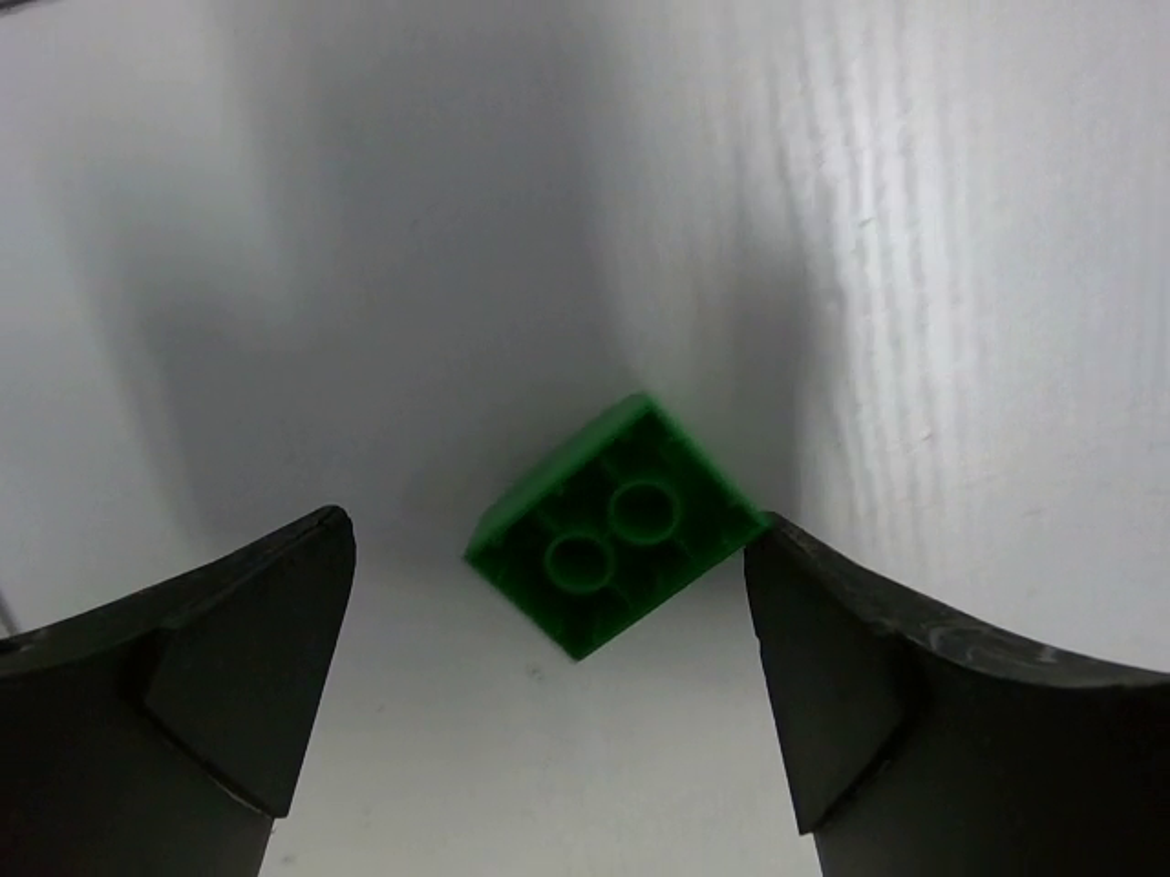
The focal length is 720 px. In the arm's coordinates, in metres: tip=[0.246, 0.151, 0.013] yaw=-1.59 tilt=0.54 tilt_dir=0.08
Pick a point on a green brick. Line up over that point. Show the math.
Green brick: pixel (627, 512)
Going straight down, the gripper lands at: (545, 526)
Offset right in the image ≈ 0.017 m
Offset up in the image ≈ 0.010 m
Image right, in the arm's axes = (cos(yaw), sin(yaw)) = (cos(-1.59), sin(-1.59)) = (-0.019, -1.000)
Image up, in the arm's axes = (-sin(yaw), cos(yaw)) = (1.000, -0.019)
Move = offset right * image right + offset up * image up = 0.017 * (-0.019, -1.000) + 0.010 * (1.000, -0.019) = (0.010, -0.017) m
New position = tip + move = (0.246, 0.151) + (0.010, -0.017) = (0.256, 0.134) m
Distance to move = sqrt(0.010^2 + (-0.017)^2) = 0.01972 m
Lined up before the move (within 0.02 m)? 0.01972 < 0.02, so yes
